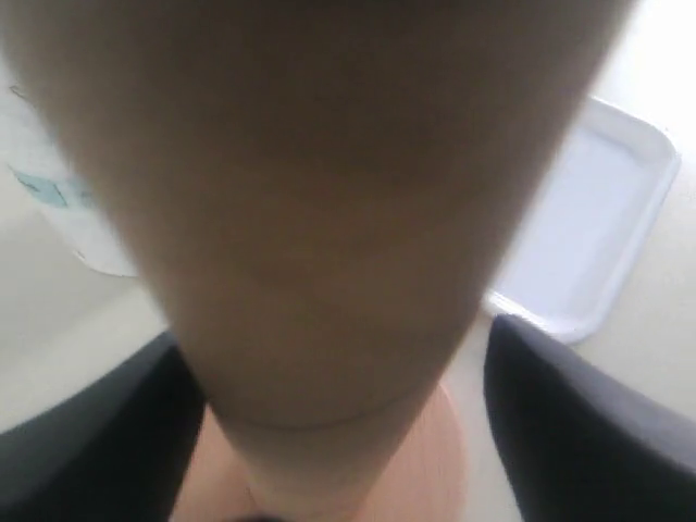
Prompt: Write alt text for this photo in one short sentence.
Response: A blurry brown object fills the view between two dark gripper fingers, with a white tray on a pale surface behind it.

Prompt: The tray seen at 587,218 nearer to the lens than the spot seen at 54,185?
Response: no

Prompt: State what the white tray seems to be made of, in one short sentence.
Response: It seems to be made of smooth plastic.

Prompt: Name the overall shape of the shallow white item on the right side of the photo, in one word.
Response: Rectangular

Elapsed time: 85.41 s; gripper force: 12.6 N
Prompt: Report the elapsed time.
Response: 85.41 s

